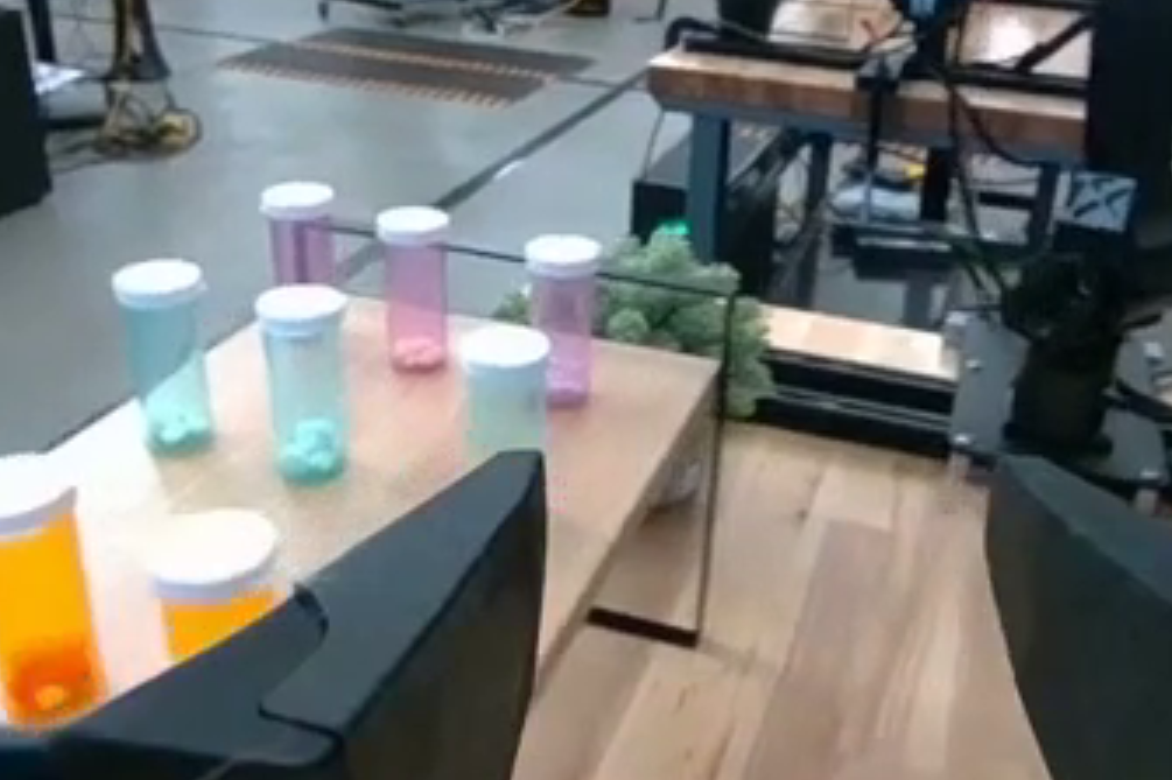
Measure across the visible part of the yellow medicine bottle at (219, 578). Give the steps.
Physical size ≈ 2.4 cm
Edge pixels: (159, 593), (274, 566)
Size in the image = sqrt((274 - 159)^2 + (593 - 566)^2) = 118 px
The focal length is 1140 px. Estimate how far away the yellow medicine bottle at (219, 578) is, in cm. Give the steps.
Distance = focal length * physical size / size in the image = 1140 * 2.4 / 118 = 23.2 cm
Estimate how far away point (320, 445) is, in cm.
37.8
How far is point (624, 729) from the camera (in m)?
0.481
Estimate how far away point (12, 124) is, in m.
3.144
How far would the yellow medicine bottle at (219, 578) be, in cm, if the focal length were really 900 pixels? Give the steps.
Distance = focal length * physical size / size in the image = 900 * 2.4 / 118 = 18.3 cm
